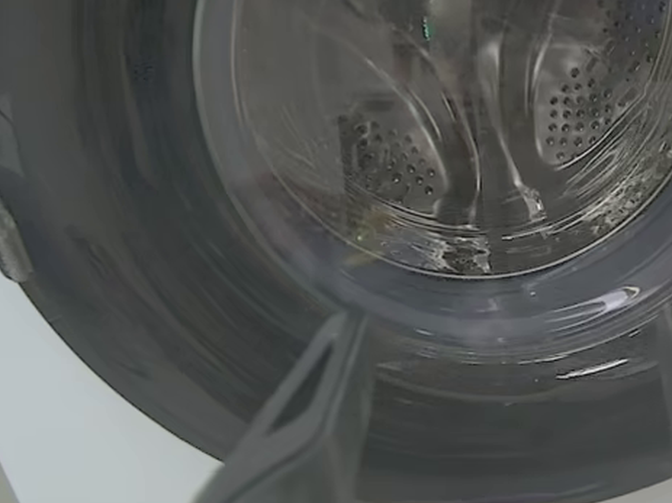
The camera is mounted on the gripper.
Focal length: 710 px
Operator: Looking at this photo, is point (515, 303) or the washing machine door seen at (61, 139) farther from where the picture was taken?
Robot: Point (515, 303).
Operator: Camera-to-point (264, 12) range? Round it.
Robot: Approx. 37 centimeters.
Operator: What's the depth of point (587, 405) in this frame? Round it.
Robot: Approx. 40 centimeters.
